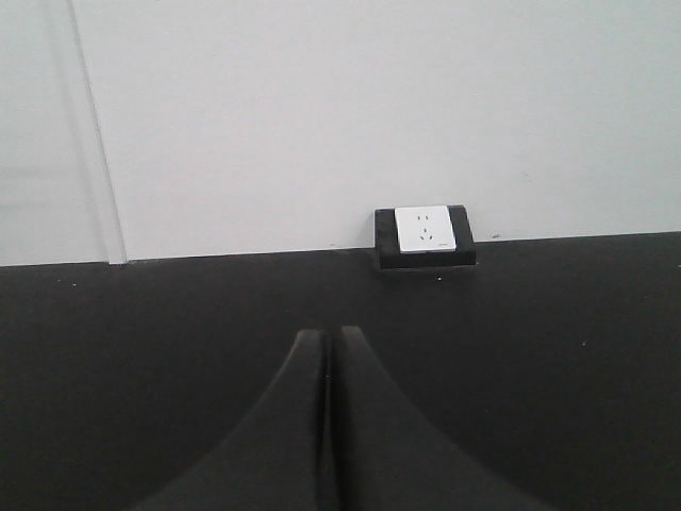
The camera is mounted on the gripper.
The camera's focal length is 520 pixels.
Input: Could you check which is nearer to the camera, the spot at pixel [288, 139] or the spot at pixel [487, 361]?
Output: spot at pixel [487, 361]
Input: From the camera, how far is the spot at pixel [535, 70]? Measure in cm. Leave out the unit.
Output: 77.9
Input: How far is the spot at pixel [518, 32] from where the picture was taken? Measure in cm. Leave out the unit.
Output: 75.6
